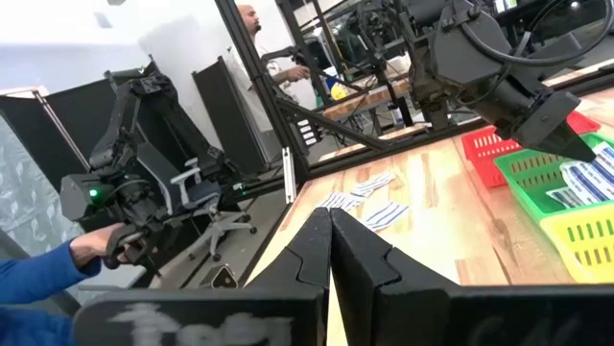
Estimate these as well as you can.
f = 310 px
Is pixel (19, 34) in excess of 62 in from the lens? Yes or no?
yes
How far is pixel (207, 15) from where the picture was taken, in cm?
Around 338.8 cm.
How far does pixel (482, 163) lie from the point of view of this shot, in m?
It's roughly 0.472 m from the lens.
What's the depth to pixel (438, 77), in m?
Close to 0.307 m.
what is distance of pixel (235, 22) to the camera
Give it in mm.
I'd estimate 736 mm.
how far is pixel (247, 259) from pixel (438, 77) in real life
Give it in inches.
Looks like 95.3 in.
